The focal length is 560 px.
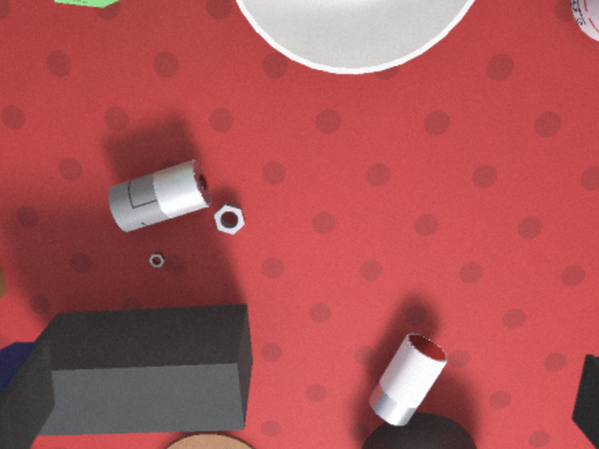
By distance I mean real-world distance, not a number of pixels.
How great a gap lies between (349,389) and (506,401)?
4.84 inches

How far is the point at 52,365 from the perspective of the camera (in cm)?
35.2

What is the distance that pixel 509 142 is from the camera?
1.260 ft

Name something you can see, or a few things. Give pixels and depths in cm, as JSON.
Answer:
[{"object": "nut", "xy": [227, 225], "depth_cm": 39.6}, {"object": "battery", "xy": [160, 195], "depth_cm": 35.9}, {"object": "block", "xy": [149, 370], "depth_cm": 34.7}]

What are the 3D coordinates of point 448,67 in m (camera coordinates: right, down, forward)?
(0.095, -0.101, 0.368)

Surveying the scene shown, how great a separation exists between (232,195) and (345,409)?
7.83 inches

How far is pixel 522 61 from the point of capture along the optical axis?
367mm

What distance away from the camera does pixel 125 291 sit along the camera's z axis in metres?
0.418

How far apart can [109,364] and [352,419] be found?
207mm

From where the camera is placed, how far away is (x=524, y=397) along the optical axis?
0.451 metres

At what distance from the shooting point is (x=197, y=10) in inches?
13.91

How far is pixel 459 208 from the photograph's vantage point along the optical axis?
399 mm

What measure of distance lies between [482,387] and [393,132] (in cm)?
21.6

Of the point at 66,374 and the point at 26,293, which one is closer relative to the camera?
the point at 66,374

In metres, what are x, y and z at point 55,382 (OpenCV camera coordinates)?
(-0.157, 0.102, 0.350)

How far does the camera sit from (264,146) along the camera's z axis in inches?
15.06

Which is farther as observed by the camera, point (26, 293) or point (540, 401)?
point (540, 401)
